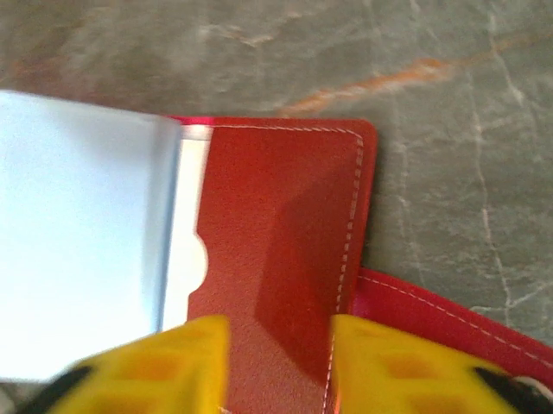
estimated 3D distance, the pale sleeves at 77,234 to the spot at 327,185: 0.09 metres
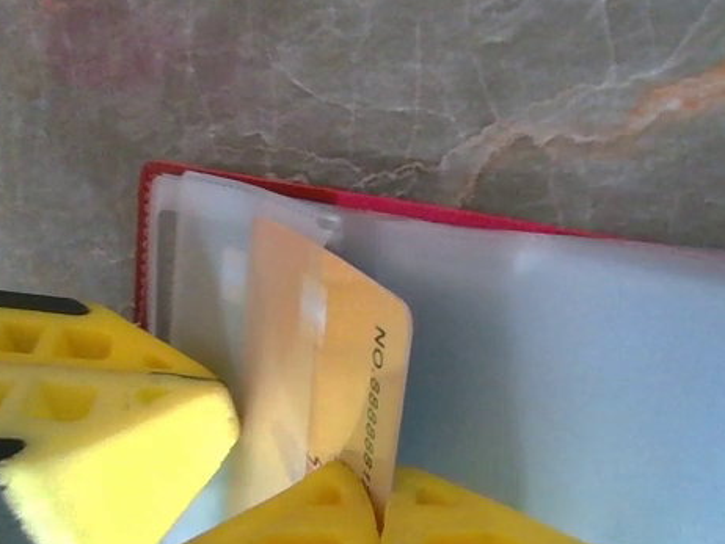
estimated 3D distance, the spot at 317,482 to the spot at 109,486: 0.04 metres
